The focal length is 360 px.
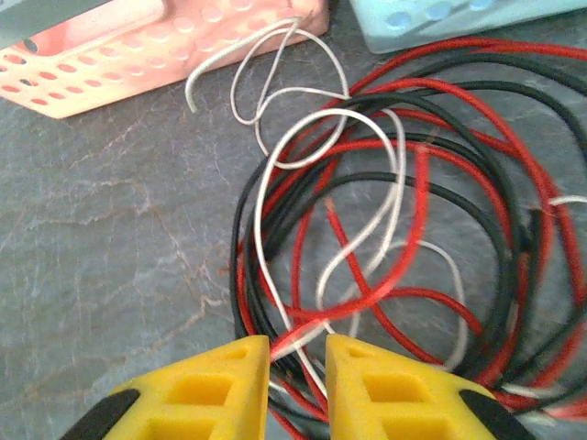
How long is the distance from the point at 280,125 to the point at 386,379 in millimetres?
133

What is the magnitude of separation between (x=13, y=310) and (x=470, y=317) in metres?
0.256

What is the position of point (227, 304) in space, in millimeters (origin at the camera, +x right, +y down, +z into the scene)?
(-33, 41, 166)

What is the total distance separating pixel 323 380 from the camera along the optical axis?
0.141 metres

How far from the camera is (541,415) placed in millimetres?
116

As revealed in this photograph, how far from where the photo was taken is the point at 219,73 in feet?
0.645

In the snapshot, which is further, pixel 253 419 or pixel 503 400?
pixel 503 400

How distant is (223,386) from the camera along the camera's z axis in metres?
0.070

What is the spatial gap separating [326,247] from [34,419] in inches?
7.43

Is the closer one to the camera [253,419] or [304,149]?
[253,419]

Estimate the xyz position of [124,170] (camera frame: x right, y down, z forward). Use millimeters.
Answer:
(-101, -28, 209)

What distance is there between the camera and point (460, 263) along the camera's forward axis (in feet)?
0.439

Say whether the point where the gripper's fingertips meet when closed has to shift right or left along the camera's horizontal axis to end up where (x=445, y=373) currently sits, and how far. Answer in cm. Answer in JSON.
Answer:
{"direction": "right", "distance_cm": 2.9}

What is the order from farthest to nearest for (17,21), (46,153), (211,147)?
(46,153), (211,147), (17,21)

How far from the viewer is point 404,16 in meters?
0.135

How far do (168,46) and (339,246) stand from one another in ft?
0.409

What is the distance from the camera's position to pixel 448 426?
5.6 cm

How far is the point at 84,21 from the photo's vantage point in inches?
9.65

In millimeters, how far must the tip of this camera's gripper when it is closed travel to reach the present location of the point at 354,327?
55

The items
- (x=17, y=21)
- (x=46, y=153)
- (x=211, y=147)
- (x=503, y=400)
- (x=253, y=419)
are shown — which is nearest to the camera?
(x=253, y=419)

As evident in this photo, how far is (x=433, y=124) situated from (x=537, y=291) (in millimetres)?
74

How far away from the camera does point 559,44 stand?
13.7 cm

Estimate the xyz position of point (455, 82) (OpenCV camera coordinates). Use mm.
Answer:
(66, -56, 148)

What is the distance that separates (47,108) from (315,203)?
18.5 centimetres

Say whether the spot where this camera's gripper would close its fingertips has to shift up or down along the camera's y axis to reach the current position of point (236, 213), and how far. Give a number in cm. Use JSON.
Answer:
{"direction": "up", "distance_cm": 3.7}

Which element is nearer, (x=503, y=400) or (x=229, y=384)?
(x=229, y=384)

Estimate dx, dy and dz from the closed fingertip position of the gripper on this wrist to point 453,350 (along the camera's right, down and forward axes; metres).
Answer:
(0.056, 0.013, 0.035)
